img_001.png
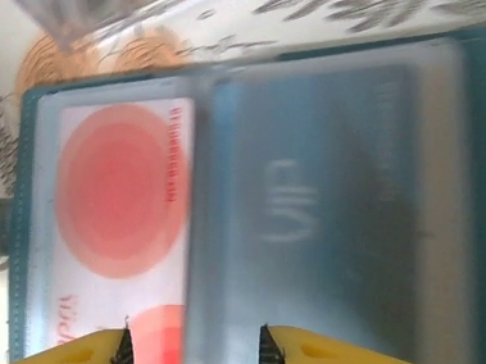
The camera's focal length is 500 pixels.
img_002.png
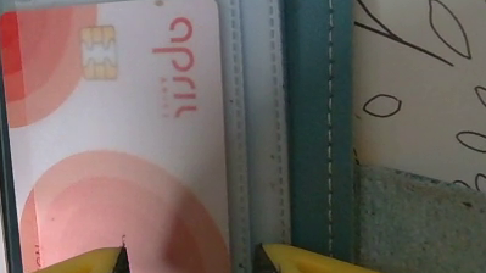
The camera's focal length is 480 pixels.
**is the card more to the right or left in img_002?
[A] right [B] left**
B

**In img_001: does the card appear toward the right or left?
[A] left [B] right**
A

